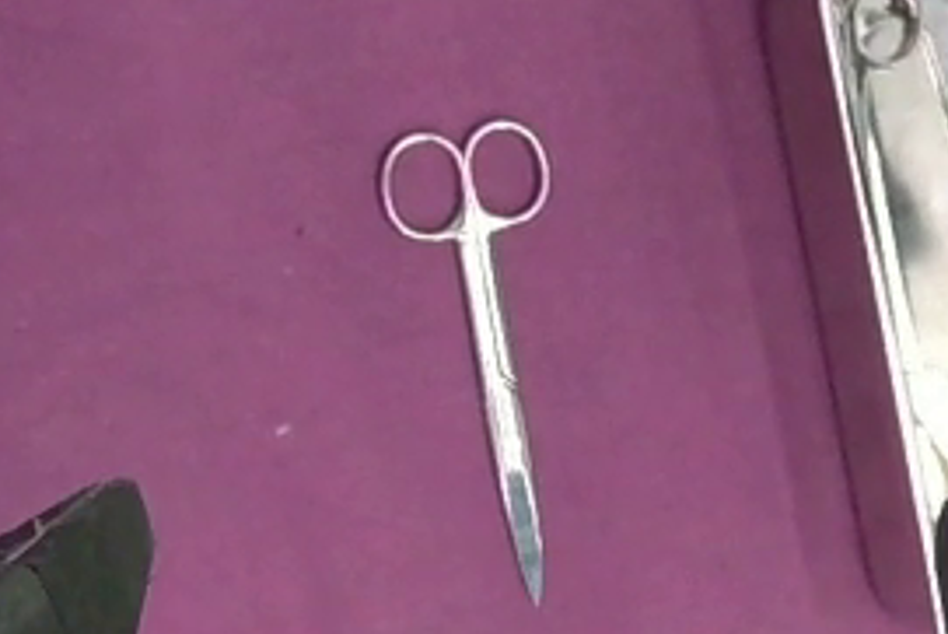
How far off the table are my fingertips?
233 millimeters.
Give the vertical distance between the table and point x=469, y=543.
0 millimeters.
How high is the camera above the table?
370 millimeters.
